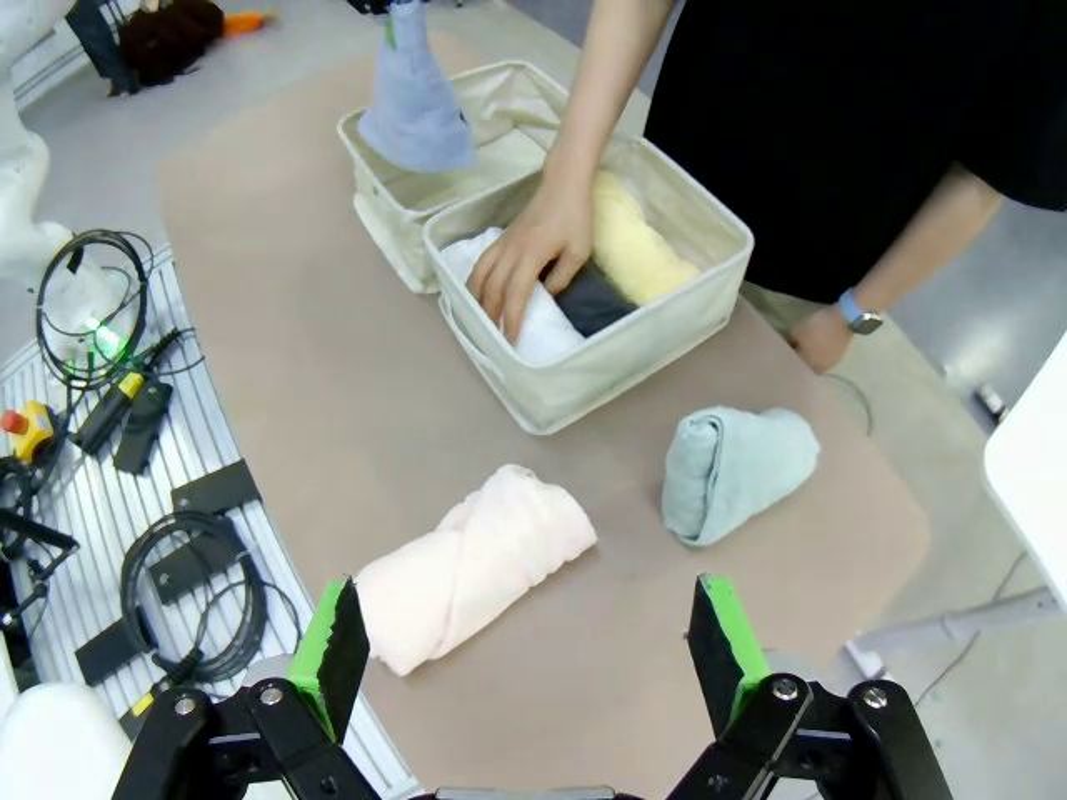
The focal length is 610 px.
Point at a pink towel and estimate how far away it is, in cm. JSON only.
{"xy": [427, 595], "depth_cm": 49.1}
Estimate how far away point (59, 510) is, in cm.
74.4
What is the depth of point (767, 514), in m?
0.59
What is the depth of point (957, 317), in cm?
177.2
